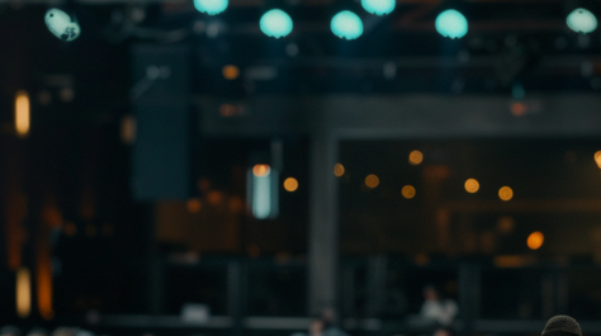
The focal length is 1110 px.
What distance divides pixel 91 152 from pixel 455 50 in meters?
4.67

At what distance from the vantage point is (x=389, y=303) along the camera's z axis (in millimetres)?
12829

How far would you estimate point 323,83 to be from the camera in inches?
579

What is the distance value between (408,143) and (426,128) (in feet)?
9.29

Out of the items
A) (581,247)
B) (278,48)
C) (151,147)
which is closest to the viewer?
(151,147)

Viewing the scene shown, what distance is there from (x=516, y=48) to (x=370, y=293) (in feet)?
11.0

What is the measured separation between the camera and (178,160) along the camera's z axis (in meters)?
11.3

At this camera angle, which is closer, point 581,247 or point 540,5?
point 540,5

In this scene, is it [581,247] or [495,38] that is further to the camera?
[581,247]

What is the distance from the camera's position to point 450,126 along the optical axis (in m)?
14.2

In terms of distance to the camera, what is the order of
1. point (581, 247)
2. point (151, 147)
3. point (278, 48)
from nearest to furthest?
point (151, 147), point (278, 48), point (581, 247)

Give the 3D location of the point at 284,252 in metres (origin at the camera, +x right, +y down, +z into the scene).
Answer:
(-0.24, 1.29, 16.86)

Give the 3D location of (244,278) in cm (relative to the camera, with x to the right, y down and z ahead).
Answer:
(-65, 128, 1297)

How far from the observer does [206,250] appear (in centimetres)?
1699

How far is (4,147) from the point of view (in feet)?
39.7

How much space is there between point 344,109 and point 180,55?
3.56m

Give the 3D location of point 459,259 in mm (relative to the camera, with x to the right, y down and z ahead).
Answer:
(1835, 1053, 12732)

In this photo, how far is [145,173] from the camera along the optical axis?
1131cm

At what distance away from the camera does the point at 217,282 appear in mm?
14230

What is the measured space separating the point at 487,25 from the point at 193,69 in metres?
3.77

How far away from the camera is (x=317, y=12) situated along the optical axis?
1386 cm

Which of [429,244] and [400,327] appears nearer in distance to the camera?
[400,327]

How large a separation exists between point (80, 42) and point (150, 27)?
2749 mm
